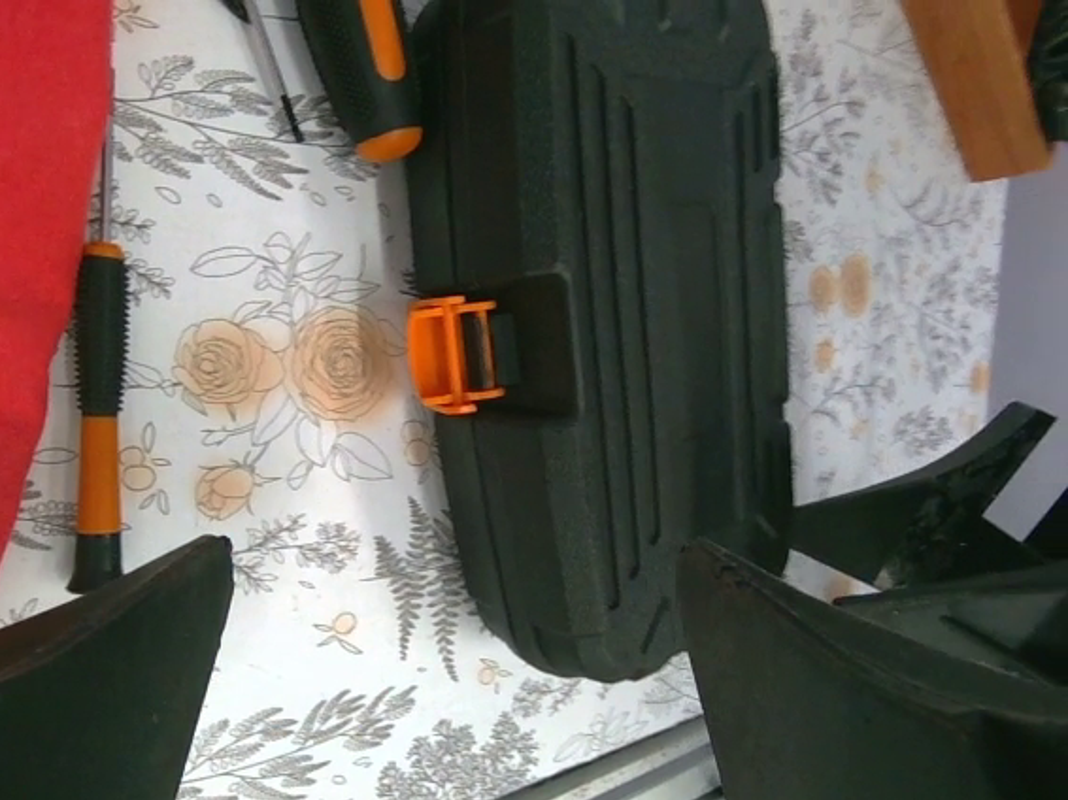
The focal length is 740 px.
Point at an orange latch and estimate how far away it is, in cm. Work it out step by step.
Position in the image: (453, 368)
Opposite edges: (448, 296), (461, 413)
Apparent size = √((461 − 448)² + (413 − 296)²) = 118 px
Actual size ≈ 3.6 cm
Distance = focal length × actual size / apparent size = 740 × 3.6 / 118 = 22.6 cm
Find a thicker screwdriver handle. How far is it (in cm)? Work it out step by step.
Position in the image: (353, 36)
Opposite edges: (324, 84), (413, 68)
Apparent size = √((413 − 324)² + (84 − 68)²) = 90 px
Actual size ≈ 2.8 cm
Distance = focal length × actual size / apparent size = 740 × 2.8 / 90 = 23.0 cm
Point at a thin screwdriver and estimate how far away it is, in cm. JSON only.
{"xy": [257, 51], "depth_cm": 22.1}
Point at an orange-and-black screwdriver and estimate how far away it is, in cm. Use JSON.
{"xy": [100, 293], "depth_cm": 19.2}
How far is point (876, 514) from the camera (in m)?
0.322
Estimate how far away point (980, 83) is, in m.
0.474
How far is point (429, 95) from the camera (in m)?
0.228
